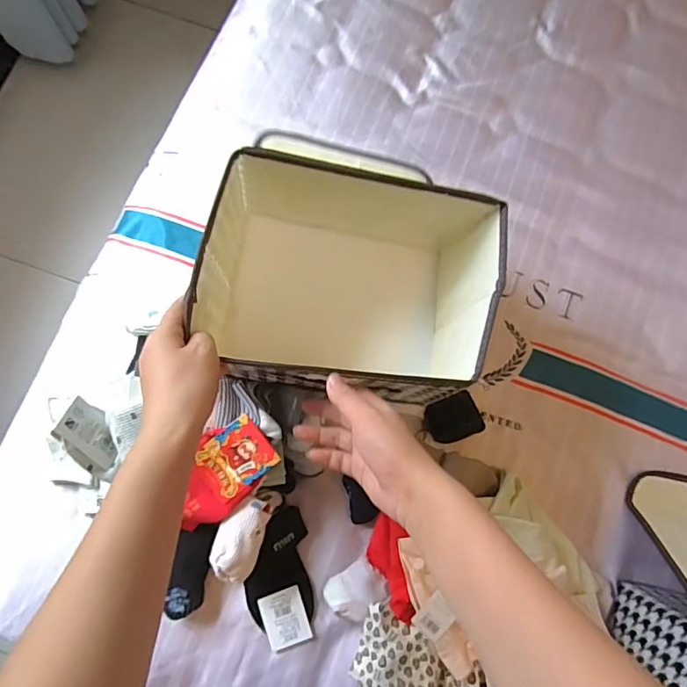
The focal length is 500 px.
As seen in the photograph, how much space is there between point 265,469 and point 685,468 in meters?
0.551

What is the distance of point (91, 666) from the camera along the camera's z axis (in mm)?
268

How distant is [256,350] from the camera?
1.839 feet

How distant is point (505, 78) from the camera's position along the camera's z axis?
805 millimetres

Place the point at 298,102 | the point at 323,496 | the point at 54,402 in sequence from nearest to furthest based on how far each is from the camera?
1. the point at 54,402
2. the point at 323,496
3. the point at 298,102

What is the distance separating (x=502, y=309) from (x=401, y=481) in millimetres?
426

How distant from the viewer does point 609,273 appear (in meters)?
0.717

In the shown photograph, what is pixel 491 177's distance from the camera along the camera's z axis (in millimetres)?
752

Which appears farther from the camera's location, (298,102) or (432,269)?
(298,102)

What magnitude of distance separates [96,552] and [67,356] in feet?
1.504

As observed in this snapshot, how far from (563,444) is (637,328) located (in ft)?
0.650

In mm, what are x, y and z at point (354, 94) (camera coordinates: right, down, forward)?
(17, -391, 781)

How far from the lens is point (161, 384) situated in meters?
0.367

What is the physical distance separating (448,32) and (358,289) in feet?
1.776

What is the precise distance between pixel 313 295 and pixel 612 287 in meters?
0.442

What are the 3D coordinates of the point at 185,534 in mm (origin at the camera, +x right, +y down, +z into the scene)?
(-185, 224, 583)

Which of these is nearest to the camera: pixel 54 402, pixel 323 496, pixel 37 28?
pixel 54 402

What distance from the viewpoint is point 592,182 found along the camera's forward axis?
76.0cm

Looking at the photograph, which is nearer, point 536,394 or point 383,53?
point 536,394

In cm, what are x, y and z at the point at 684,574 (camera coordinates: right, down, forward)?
(37.0, 25.0, 53.9)

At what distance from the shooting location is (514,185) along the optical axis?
0.747 m

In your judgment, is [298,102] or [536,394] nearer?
[536,394]

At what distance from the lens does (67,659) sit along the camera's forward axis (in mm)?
264
